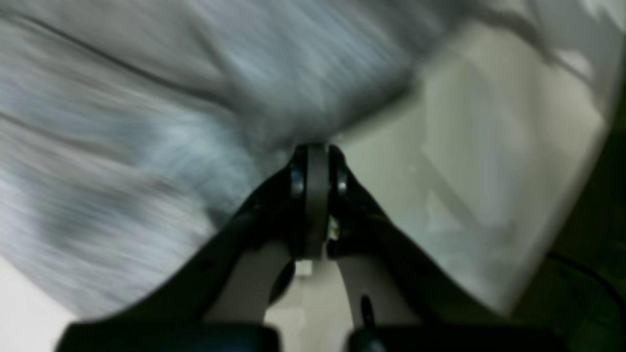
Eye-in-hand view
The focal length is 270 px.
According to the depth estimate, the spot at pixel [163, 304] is 5.0 centimeters from the camera.
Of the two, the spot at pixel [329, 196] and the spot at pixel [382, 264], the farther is the spot at pixel [329, 196].
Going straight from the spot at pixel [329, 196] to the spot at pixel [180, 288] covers 5.5 centimeters.
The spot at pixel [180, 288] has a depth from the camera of 5.4 centimeters.
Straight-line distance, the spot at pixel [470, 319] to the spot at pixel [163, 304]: 5.8 centimeters.
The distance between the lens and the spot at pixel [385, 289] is 6.5 centimeters.
